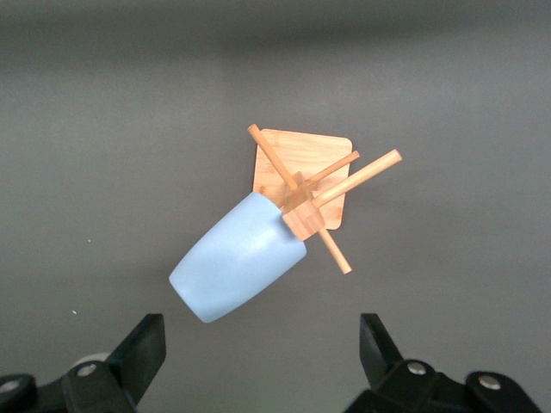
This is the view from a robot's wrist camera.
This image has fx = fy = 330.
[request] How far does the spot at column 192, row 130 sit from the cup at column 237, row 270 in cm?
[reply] 38.7 cm
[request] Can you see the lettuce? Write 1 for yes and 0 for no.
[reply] 0
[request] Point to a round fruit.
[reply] This photo doesn't show any round fruit.
